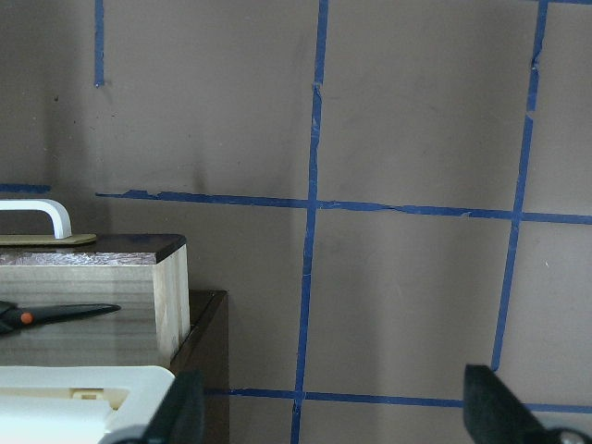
| the scissors at (15, 318) from gripper fingertips | 292 millimeters. |
